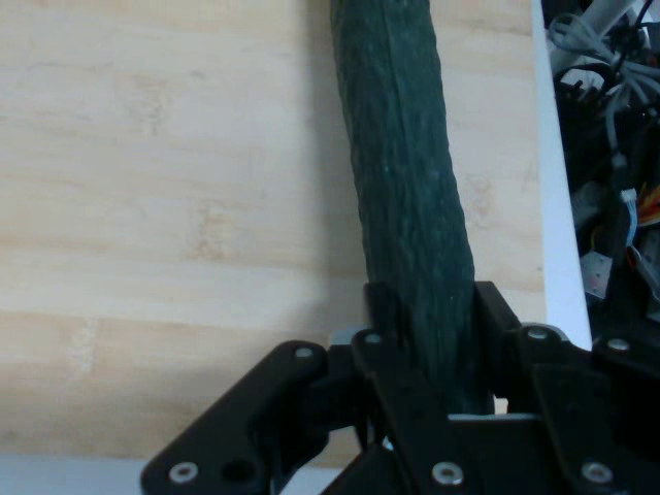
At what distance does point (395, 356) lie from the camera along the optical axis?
0.133 meters

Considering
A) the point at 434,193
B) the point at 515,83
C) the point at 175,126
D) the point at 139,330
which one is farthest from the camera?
the point at 515,83

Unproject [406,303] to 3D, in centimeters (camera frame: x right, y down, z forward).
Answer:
(2.2, 1.6, 17.9)

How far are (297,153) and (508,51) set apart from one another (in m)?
0.116

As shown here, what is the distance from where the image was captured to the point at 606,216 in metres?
0.602

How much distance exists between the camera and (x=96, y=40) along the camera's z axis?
0.818ft

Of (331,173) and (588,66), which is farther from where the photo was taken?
(588,66)

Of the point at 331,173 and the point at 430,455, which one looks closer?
the point at 430,455

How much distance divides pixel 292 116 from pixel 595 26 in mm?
549

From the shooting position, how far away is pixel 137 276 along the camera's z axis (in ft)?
0.726

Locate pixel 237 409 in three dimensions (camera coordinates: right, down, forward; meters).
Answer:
(-0.018, 0.032, 0.121)

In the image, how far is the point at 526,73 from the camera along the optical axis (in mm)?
287

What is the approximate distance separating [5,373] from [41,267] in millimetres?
37

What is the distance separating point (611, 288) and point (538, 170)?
39.9 centimetres

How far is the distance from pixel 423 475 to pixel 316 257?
0.147 metres

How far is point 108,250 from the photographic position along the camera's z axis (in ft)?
0.730

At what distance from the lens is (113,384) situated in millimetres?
208

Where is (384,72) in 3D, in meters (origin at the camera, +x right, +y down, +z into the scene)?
(0.018, -0.057, 0.206)

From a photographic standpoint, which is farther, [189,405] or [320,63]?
[320,63]

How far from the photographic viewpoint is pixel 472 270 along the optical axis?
0.623 ft

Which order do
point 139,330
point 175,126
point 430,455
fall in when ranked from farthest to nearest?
point 175,126, point 139,330, point 430,455

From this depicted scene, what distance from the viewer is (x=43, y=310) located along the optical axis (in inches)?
8.35

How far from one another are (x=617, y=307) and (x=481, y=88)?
0.422 metres
